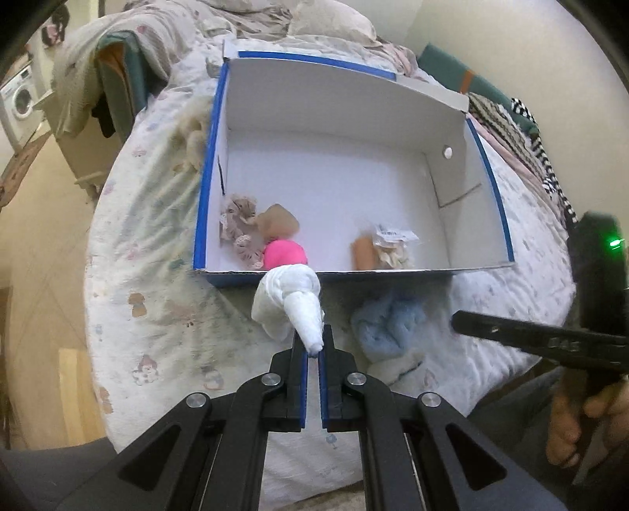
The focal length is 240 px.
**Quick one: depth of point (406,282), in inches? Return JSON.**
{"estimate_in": 11.7}

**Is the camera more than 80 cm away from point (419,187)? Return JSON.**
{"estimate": false}

